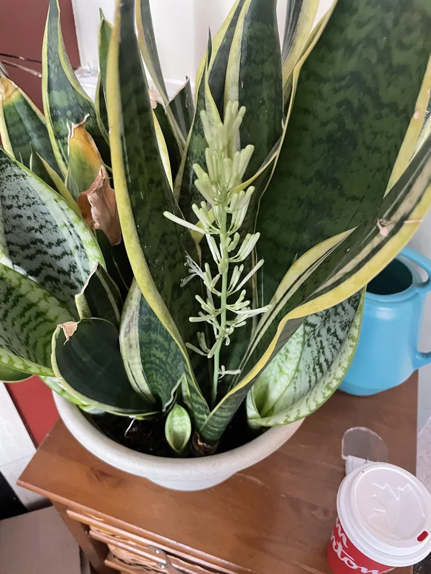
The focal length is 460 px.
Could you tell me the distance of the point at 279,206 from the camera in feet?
0.92

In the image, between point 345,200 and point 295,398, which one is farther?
point 295,398

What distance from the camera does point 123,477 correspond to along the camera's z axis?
1.43 feet

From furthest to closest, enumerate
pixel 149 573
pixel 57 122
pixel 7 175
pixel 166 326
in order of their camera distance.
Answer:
pixel 149 573
pixel 57 122
pixel 7 175
pixel 166 326

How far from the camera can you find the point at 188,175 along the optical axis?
30 cm

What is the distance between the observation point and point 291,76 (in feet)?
0.95

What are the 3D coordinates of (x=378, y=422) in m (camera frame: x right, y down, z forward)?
(0.17, 0.14, 0.49)

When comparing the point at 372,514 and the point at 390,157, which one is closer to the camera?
the point at 390,157

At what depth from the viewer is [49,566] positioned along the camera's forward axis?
765 millimetres

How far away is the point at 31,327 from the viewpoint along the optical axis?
0.98 ft

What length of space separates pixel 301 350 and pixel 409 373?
24 centimetres

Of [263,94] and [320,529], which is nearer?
[263,94]

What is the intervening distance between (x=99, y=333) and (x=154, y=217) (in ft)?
0.33

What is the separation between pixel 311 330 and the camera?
310 millimetres

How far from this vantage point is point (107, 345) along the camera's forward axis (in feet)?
1.02

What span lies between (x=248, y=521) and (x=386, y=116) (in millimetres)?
347

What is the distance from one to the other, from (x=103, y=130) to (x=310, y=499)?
0.36 m

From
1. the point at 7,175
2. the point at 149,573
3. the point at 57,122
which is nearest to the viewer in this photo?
the point at 7,175

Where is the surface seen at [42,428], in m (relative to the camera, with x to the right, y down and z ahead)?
(-0.28, 0.23, 0.75)

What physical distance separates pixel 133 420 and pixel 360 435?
0.78 feet

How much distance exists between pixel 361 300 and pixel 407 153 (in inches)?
3.8

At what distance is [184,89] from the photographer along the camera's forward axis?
373 millimetres

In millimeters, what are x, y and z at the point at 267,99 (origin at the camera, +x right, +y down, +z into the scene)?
(30, -108, 268)
